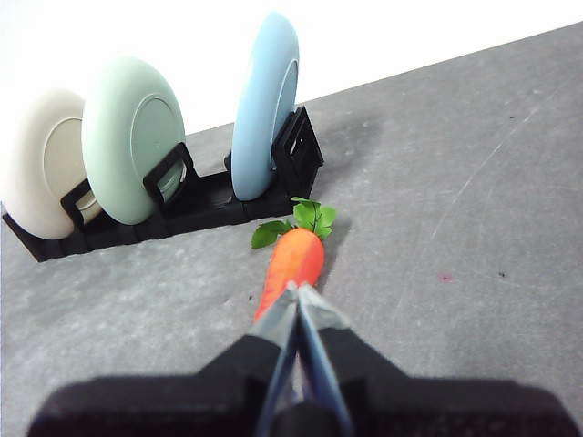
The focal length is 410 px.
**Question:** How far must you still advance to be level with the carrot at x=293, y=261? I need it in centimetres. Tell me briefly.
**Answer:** 16.8 centimetres in the pointing direction.

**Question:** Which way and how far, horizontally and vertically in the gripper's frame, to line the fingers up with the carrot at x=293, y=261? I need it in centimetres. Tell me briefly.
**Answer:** Shift 0.3 centimetres to the left and 7.5 centimetres down.

